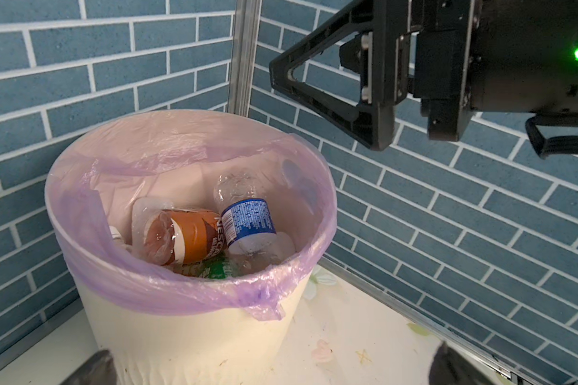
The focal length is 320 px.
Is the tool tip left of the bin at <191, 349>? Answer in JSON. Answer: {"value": false}
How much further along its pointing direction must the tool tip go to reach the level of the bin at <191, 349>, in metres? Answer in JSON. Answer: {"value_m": 0.108}
